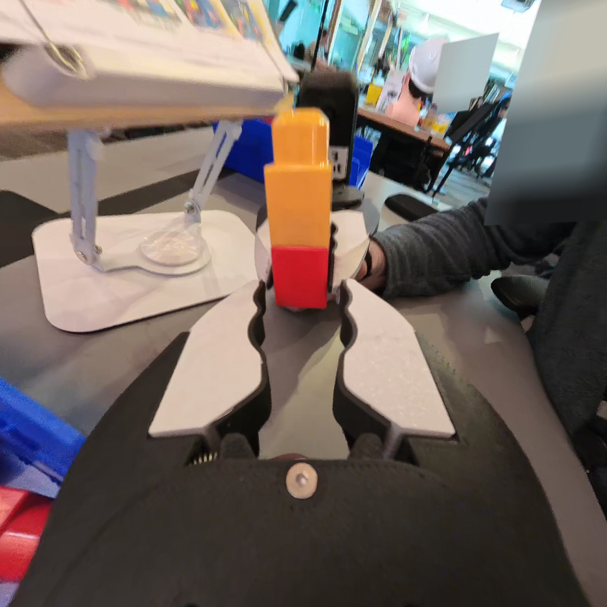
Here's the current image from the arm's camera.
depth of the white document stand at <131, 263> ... 264 mm
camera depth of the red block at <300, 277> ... 144 mm
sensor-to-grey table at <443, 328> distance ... 345 mm
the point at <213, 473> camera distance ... 50 mm
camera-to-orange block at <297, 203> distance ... 121 mm
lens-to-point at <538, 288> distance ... 419 mm
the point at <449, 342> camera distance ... 329 mm
